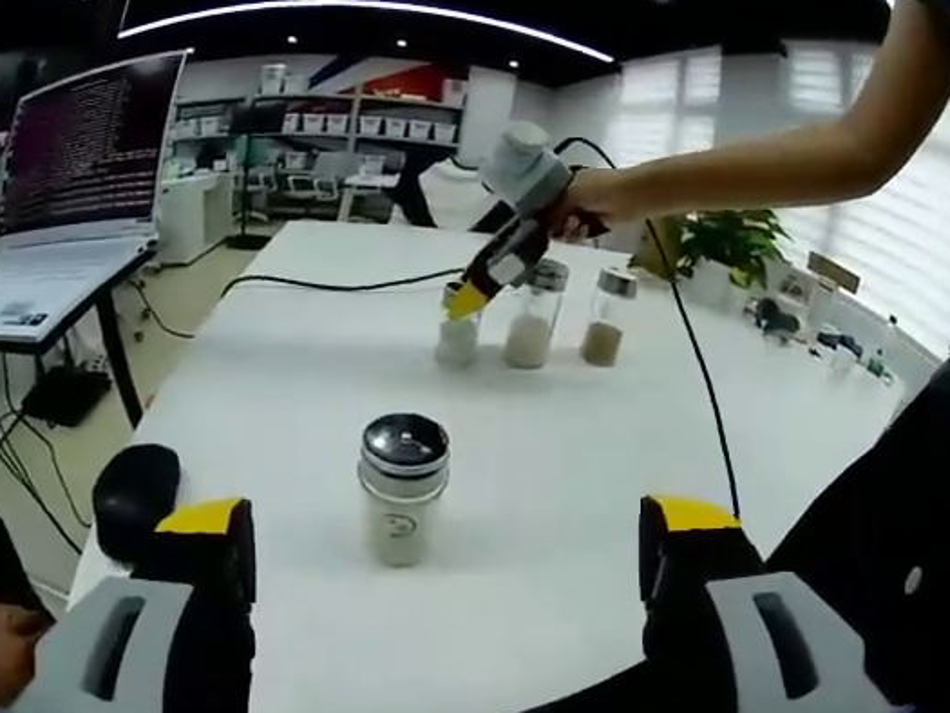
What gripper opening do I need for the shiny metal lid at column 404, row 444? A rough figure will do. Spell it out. Four centimetres
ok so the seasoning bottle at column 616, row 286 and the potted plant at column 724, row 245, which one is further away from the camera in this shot The potted plant
